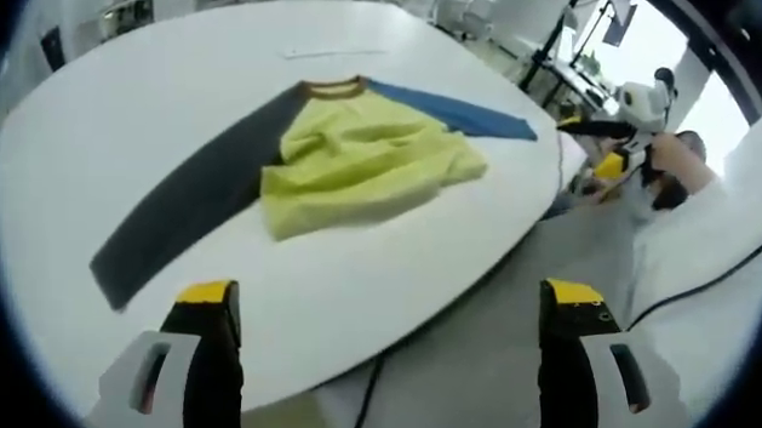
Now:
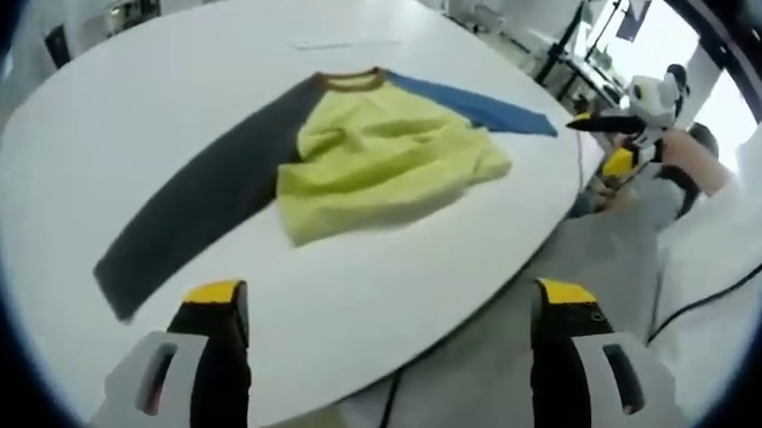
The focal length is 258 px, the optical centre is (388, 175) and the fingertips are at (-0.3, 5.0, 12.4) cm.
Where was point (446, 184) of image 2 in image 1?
[420, 185]
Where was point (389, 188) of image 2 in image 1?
[366, 188]
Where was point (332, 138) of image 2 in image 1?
[313, 143]
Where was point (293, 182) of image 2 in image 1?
[276, 183]
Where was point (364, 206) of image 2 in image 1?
[342, 205]
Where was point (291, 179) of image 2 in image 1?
[274, 180]
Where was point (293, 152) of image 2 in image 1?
[276, 155]
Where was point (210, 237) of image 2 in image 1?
[197, 234]
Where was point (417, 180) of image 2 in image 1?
[392, 180]
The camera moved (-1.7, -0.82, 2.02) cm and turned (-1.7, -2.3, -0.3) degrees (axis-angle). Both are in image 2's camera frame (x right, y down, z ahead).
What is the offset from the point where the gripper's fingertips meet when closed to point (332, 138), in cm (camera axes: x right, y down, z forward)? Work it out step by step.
In image 1: (313, 143)
Lens distortion: small
With the camera's turn undone = (313, 143) rotated by (1.7, 2.3, 0.3) degrees = (324, 135)
Parallax in x = 324 - 332 = -8 px, too small to triangulate
Depth by eye: about 32.4 cm
Right of the camera: about -7.2 cm
Down from the camera: about -4.7 cm
Offset = (right, down, depth) - fingertips = (-7.2, -4.7, 32.4) - (-0.3, 5.0, 12.4) = (-6.9, -9.7, 20.0) cm
If I closed now, would that point be between the fingertips? no
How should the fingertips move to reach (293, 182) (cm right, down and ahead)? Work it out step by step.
In image 1: (276, 183)
Lens distortion: small
With the camera's turn undone = (276, 183) rotated by (1.7, 2.3, 0.3) degrees = (288, 175)
Parallax in y = 175 - 182 = -7 px, too small to triangulate
Depth by eye: about 26.3 cm
Right of the camera: about -10.2 cm
Down from the camera: about 0.8 cm
Offset = (right, down, depth) - fingertips = (-10.2, 0.8, 26.3) - (-0.3, 5.0, 12.4) = (-9.9, -4.2, 13.9) cm
If I closed now, would that point be between the fingertips? no
